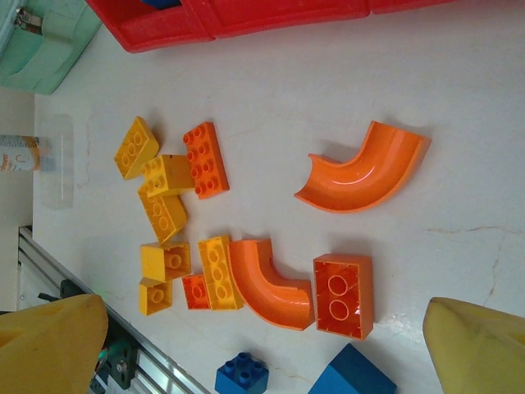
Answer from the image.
If someone slid the curved orange brick seen at (356, 185) farther out on the gripper's same side, would it move right or left as seen by the camera?
1. left
2. right
2
If the robot was trying to centre the curved orange brick seen at (356, 185), did its aim overshoot to the left?
1. no
2. yes
2
